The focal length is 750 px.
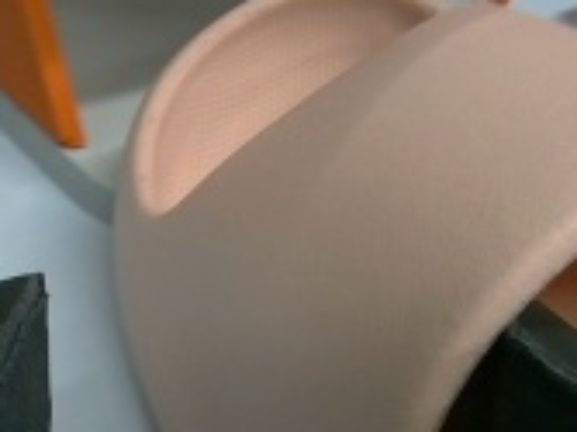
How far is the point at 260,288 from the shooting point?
0.341 feet

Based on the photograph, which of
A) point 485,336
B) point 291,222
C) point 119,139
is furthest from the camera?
point 119,139

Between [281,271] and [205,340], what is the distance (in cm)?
3.3

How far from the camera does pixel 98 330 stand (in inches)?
6.58

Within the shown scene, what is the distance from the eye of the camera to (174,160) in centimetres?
16.8

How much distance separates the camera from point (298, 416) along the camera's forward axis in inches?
4.14

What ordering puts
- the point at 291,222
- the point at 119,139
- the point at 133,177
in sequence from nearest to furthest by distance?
the point at 291,222, the point at 133,177, the point at 119,139

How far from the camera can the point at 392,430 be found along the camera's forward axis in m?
0.080

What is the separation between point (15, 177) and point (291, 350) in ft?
0.442

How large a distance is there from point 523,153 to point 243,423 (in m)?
0.057

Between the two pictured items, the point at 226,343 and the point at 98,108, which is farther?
the point at 98,108

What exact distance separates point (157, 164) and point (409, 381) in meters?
0.097

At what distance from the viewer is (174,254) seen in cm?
13.0

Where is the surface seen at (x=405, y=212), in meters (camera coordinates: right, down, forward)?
(0.013, 0.000, 0.090)

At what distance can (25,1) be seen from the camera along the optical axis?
187 mm

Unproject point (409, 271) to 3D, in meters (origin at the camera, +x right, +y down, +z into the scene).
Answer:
(0.013, 0.006, 0.086)

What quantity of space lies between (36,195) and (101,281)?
0.119ft

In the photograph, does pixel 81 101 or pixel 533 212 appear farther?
pixel 81 101

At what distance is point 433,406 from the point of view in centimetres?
7.9

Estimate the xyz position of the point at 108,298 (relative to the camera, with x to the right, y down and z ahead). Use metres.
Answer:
(-0.043, 0.020, 0.176)

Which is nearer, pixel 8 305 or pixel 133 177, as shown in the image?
pixel 8 305

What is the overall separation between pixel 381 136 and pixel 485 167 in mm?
15

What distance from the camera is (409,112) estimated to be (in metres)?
0.101
